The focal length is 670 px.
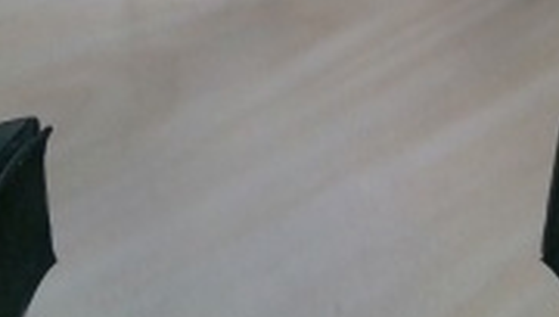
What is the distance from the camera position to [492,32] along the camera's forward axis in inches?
9.18

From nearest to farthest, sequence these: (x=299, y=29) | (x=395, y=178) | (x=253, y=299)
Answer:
(x=253, y=299), (x=395, y=178), (x=299, y=29)

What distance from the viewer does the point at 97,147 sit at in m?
0.185

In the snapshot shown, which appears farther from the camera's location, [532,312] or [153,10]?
[153,10]

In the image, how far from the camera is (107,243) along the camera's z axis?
170mm

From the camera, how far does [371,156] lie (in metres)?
0.198

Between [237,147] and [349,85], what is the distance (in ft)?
0.142

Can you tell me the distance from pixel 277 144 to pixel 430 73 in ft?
0.194

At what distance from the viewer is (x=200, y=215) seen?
179mm

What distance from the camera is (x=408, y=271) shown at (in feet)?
0.591

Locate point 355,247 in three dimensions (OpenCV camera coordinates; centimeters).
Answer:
(2.0, 2.3, 18.2)

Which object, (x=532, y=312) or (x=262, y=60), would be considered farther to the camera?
(x=262, y=60)

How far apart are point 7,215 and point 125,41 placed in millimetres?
132

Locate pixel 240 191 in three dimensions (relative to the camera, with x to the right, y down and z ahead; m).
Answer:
(-0.011, 0.009, 0.185)

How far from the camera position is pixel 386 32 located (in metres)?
0.226

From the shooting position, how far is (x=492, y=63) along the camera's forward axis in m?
0.225

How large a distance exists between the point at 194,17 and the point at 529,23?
11.7cm

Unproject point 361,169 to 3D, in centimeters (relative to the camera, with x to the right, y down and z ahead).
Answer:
(2.3, 0.3, 19.5)

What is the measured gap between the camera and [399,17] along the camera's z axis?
0.757ft

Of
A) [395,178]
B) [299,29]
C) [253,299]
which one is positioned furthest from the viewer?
[299,29]

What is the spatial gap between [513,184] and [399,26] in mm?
65

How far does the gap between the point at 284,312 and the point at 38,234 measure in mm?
88

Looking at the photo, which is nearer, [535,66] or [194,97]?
[194,97]
